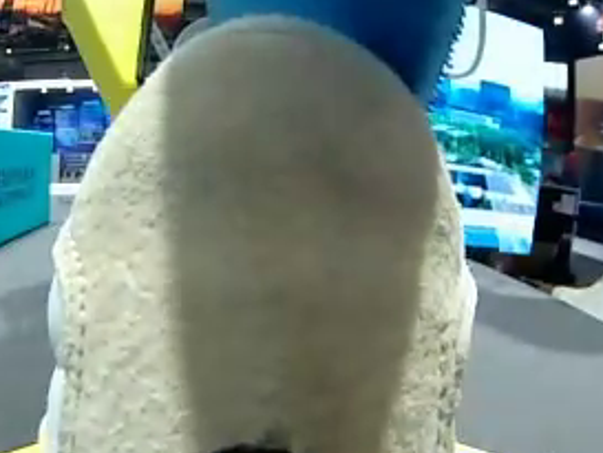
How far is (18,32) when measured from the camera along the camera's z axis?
4464 millimetres

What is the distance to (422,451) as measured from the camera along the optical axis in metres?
0.056

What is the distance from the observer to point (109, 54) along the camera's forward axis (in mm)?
83

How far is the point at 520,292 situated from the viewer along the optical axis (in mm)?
448

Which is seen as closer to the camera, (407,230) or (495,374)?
(407,230)

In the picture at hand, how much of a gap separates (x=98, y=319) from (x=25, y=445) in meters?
0.138

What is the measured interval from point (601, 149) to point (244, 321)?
18.091 ft

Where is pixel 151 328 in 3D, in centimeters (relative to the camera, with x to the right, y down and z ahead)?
(-1.8, 1.2, 5.3)

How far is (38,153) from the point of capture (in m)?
0.580

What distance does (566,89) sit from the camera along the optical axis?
186.42 inches

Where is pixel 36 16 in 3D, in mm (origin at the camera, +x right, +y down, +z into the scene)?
(-3080, -2598, 4528)

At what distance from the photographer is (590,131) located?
4.494 metres

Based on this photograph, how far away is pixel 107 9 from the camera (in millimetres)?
83

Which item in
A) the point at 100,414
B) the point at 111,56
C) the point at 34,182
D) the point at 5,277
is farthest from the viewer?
the point at 34,182

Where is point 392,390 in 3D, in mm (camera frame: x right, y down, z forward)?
(12, 20, 56)

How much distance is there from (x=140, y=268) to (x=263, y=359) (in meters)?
0.018

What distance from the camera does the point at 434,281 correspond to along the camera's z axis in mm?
60

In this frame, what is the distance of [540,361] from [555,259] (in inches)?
173.36

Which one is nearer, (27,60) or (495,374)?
(495,374)

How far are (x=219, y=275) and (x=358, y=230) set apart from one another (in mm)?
18

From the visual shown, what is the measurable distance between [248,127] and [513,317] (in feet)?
1.219

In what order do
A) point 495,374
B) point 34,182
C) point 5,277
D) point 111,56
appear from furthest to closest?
point 34,182 → point 5,277 → point 495,374 → point 111,56

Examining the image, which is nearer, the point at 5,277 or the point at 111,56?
the point at 111,56
